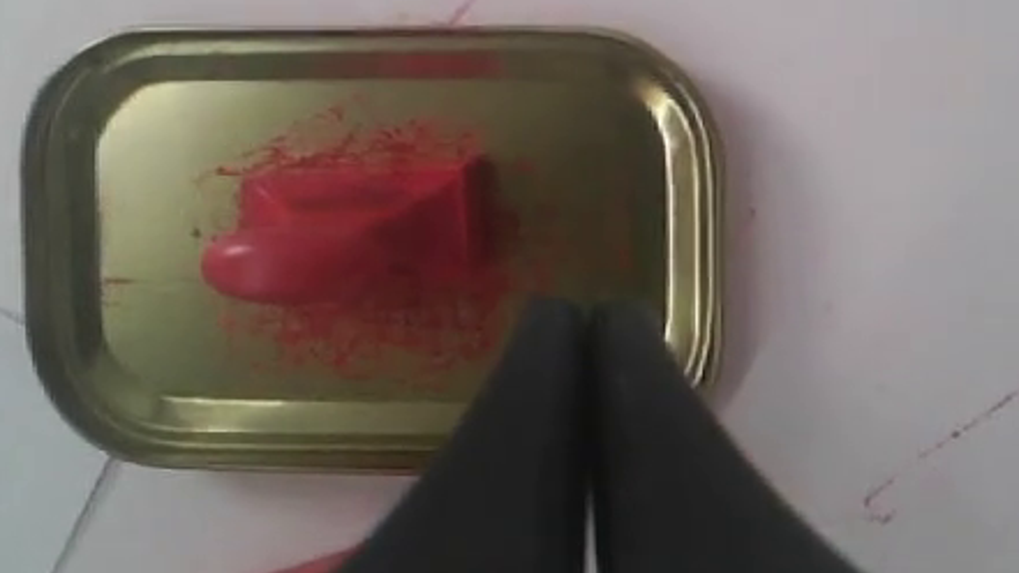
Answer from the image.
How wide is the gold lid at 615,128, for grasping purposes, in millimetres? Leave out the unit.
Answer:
86
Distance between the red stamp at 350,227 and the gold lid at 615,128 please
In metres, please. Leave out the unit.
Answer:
0.055
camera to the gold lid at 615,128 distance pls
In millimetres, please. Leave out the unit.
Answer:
216
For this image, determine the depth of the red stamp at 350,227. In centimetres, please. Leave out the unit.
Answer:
22.1
